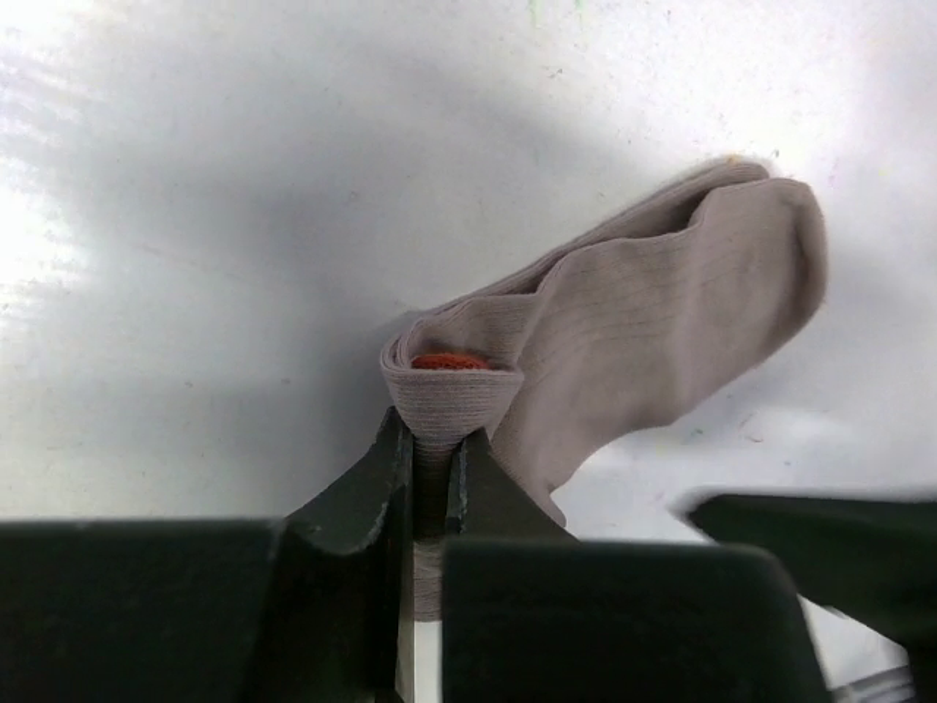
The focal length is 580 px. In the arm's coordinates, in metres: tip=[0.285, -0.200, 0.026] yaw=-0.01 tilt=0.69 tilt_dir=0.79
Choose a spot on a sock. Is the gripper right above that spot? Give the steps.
Sock: at (606, 337)
Spot straight below the gripper: (412, 393)
Gap right in the image ≈ 0.068 m
Gap up in the image ≈ 0.007 m
Image right, in the arm's axes = (cos(yaw), sin(yaw)) = (cos(-0.01), sin(-0.01)) = (1.000, -0.010)
Image up, in the arm's axes = (-sin(yaw), cos(yaw)) = (0.010, 1.000)
Move = gap right · image right + gap up · image up = 0.068 · (1.000, -0.010) + 0.007 · (0.010, 1.000) = (0.068, 0.006) m
Target = tip + move = (0.285, -0.200) + (0.068, 0.006) = (0.353, -0.194) m
Distance to move = √(0.068² + 0.006²) = 0.068 m
Lined up (within 0.02 m)? 0.068 ≥ 0.02, so no
